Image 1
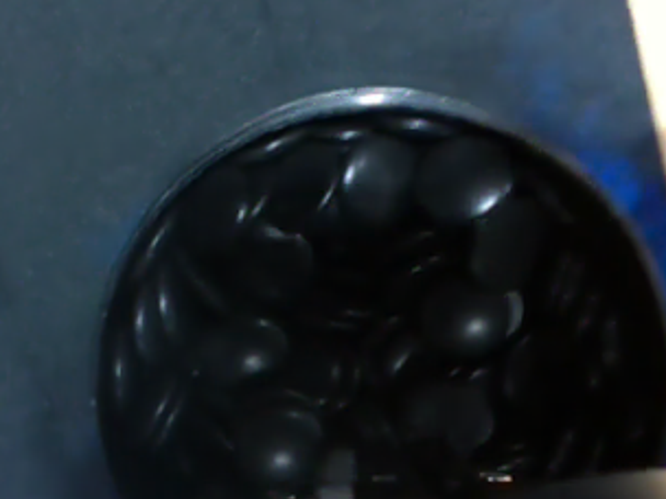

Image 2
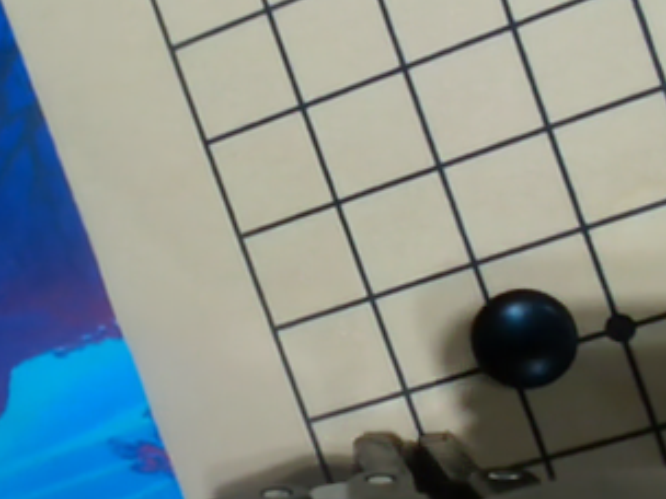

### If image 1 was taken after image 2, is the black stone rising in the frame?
yes

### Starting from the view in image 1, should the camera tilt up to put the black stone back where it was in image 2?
yes

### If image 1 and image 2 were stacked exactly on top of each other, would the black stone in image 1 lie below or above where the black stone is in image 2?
above

